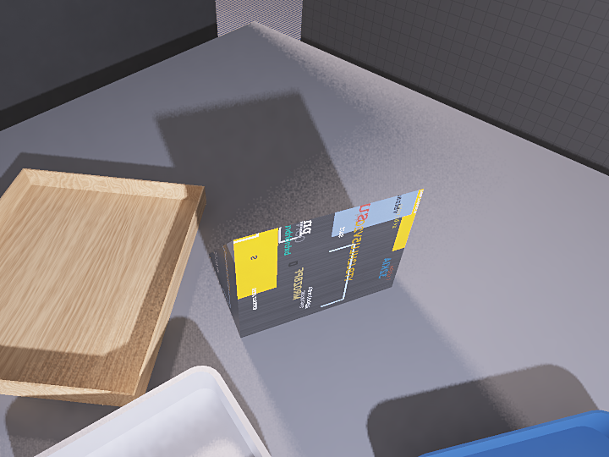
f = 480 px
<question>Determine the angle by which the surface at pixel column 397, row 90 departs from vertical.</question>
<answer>90°</answer>
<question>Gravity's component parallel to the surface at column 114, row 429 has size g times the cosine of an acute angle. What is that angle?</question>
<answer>0°</answer>
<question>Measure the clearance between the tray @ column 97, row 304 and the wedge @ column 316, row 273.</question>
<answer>1.8 cm</answer>
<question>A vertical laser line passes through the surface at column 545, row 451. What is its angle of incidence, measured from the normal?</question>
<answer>0°</answer>
